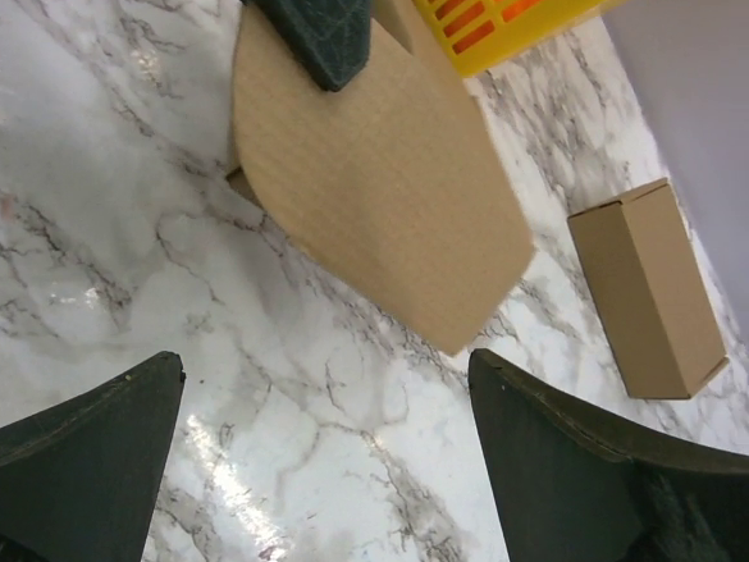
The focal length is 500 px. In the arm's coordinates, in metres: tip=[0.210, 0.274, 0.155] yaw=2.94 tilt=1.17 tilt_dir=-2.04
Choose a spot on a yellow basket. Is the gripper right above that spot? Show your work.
Yellow basket: at (483, 24)
Where the gripper would land: (192, 383)
Gap right in the picture ≈ 0.174 m
Gap up in the picture ≈ 0.250 m
Picture right, in the arm's axes = (cos(yaw), sin(yaw)) = (cos(2.94), sin(2.94)) = (-0.980, 0.200)
Picture up, in the arm's axes = (-sin(yaw), cos(yaw)) = (-0.200, -0.980)
Move = gap right · picture right + gap up · picture up = 0.174 · (-0.980, 0.200) + 0.250 · (-0.200, -0.980) = (-0.221, -0.210) m
Target = tip + move = (0.210, 0.274) + (-0.221, -0.210) = (-0.011, 0.064) m
Length of the move = √((-0.221)² + (-0.210)²) = 0.305 m
Lined up (within 0.02 m)? 0.305 ≥ 0.02, so no
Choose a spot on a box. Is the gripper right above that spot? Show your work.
Box: at (634, 247)
Where the gripper would land: (192, 383)
Gap right in the picture ≈ 0.347 m
Gap up in the picture ≈ 0.114 m
Picture right, in the arm's axes = (cos(yaw), sin(yaw)) = (cos(2.94), sin(2.94)) = (-0.980, 0.200)
Picture up, in the arm's axes = (-sin(yaw), cos(yaw)) = (-0.200, -0.980)
Move = gap right · picture right + gap up · picture up = 0.347 · (-0.980, 0.200) + 0.114 · (-0.200, -0.980) = (-0.363, -0.042) m
Target = tip + move = (0.210, 0.274) + (-0.363, -0.042) = (-0.153, 0.232) m
Length of the move = √((-0.363)² + (-0.042)²) = 0.365 m
Lined up (within 0.02 m)? 0.365 ≥ 0.02, so no
